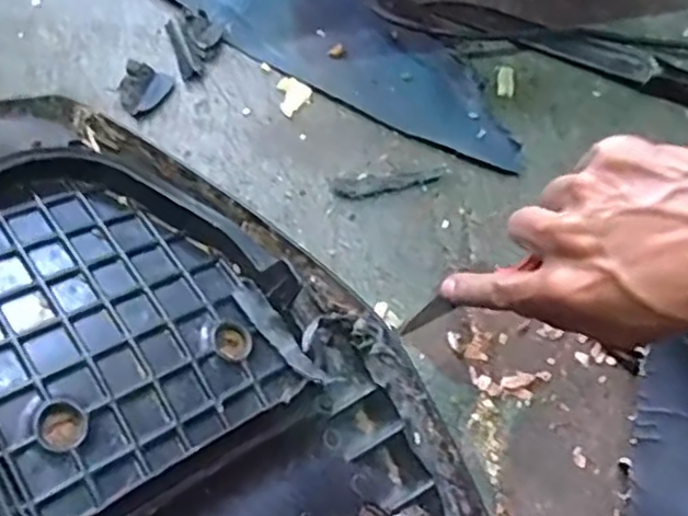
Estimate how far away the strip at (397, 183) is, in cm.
53.7
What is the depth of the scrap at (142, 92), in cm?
54.7
